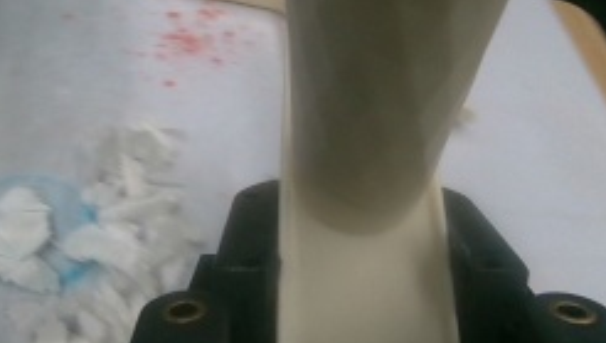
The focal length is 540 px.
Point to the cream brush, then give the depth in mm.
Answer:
(375,164), 85 mm

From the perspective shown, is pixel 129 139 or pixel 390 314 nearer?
pixel 390 314

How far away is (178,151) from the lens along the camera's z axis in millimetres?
238

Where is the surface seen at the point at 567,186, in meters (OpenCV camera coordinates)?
(0.168, 0.010, 0.338)

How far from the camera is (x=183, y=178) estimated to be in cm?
23.1

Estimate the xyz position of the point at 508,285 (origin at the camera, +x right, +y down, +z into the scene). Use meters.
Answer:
(0.030, 0.017, 0.078)

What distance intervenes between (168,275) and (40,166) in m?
0.067

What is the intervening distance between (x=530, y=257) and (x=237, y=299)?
247 millimetres

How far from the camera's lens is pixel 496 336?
0.257 feet

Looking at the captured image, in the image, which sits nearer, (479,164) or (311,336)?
(311,336)

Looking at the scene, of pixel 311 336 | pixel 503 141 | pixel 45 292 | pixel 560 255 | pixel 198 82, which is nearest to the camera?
pixel 311 336

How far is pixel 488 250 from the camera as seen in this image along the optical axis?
8.4 centimetres

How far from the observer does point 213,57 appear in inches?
11.14

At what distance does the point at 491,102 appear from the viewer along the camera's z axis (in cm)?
36.0

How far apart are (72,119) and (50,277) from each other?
7.4 centimetres

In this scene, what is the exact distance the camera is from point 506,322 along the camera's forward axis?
0.077 meters

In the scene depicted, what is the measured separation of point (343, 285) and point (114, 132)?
175mm

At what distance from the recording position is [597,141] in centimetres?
38.4
